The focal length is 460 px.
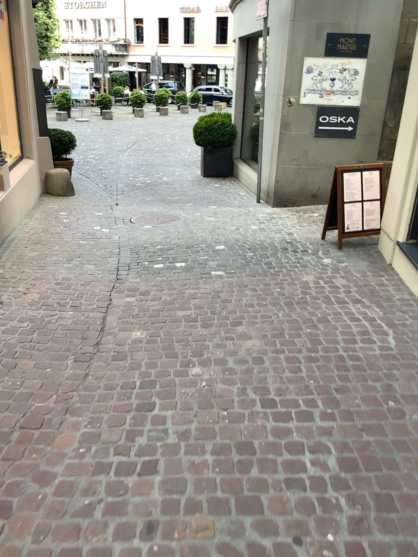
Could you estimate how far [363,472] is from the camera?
76.3 inches

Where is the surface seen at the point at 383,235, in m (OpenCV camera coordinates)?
(1.79, -0.38, 4.74)

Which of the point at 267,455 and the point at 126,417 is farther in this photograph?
the point at 126,417

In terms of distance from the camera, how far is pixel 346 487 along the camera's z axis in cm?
187

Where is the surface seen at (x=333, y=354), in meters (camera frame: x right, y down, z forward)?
(0.77, 0.51, 2.84)

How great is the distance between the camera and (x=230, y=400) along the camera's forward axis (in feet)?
7.96

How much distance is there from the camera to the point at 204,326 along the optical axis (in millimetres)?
3254

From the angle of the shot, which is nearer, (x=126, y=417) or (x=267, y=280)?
(x=126, y=417)

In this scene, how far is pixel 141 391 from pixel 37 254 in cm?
265

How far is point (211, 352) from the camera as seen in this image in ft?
9.53

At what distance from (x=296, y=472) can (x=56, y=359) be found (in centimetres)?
158

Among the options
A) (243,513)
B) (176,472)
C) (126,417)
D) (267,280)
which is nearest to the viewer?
(243,513)

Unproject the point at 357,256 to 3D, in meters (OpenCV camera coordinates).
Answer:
(1.50, -0.16, 4.66)

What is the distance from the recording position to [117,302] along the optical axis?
12.0ft

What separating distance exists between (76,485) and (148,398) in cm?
64

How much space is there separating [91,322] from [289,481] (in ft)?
6.22

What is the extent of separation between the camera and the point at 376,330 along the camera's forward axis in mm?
3137

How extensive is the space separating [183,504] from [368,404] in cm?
110

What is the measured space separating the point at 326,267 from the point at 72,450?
298 cm

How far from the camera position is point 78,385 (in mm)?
2559

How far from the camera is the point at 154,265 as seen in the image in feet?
14.7

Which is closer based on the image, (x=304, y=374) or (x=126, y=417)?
(x=126, y=417)

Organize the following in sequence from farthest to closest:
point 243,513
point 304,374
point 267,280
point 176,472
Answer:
1. point 267,280
2. point 304,374
3. point 176,472
4. point 243,513
